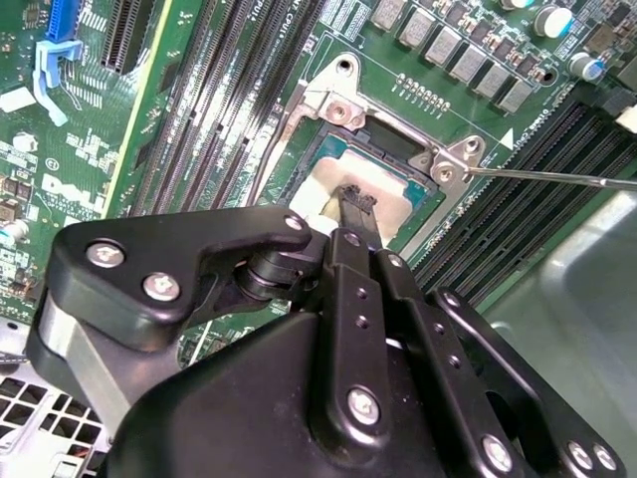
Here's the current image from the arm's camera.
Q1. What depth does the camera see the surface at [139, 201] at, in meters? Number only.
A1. 0.16

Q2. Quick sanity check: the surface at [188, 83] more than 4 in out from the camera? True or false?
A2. True

